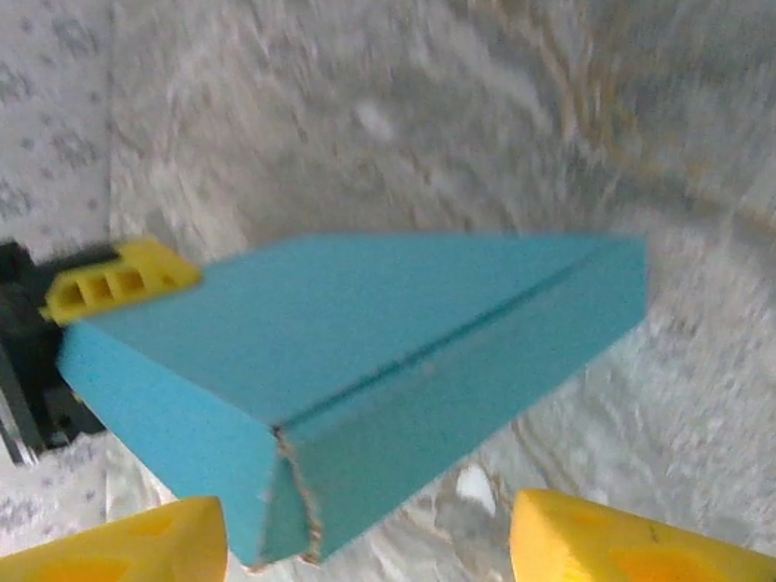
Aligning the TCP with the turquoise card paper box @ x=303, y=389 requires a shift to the left.
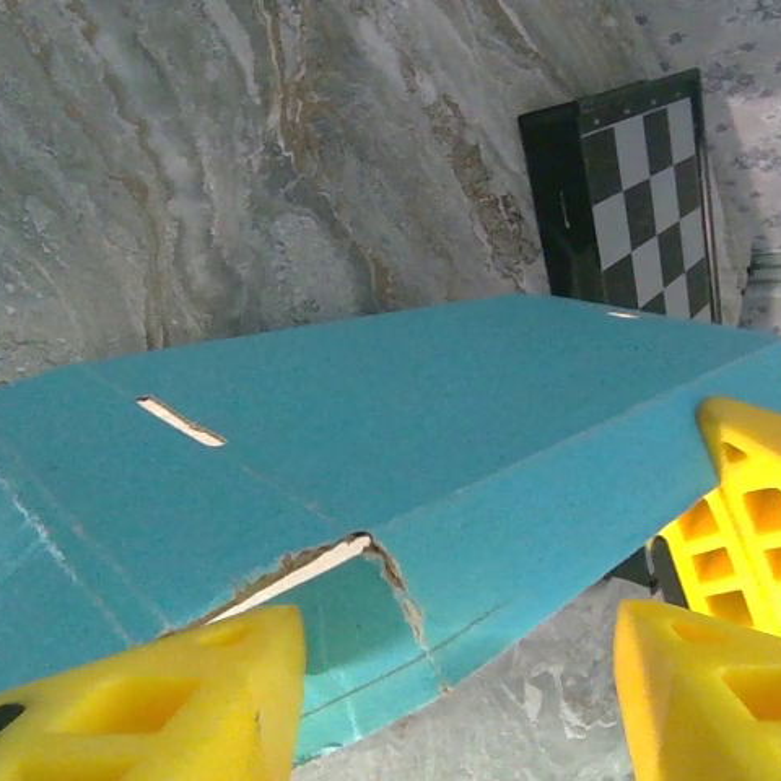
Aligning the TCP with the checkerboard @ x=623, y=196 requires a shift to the right.
